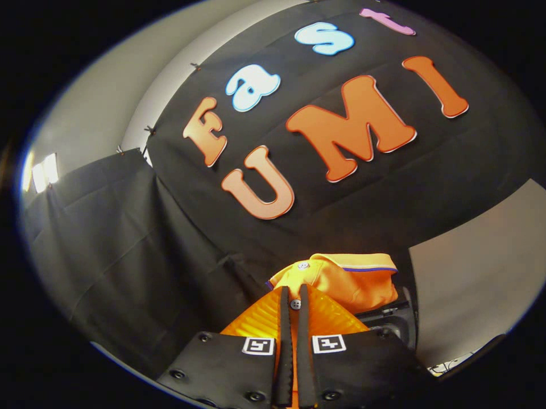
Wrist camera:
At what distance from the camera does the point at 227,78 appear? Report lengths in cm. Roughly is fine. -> approx. 62 centimeters
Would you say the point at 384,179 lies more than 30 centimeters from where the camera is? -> yes
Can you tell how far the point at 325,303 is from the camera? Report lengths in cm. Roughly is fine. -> approx. 10 centimeters
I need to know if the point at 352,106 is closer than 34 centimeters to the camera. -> no
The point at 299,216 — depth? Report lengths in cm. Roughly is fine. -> approx. 77 centimeters
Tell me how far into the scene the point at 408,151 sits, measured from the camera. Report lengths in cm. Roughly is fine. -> approx. 48 centimeters
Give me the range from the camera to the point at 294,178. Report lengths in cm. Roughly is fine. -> approx. 70 centimeters
